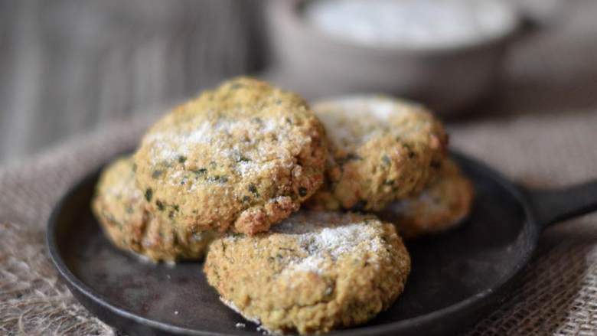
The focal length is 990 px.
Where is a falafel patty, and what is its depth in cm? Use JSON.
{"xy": [233, 158], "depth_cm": 32.0}
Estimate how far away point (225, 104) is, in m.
0.344
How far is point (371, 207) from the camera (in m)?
0.334
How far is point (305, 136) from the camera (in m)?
0.322
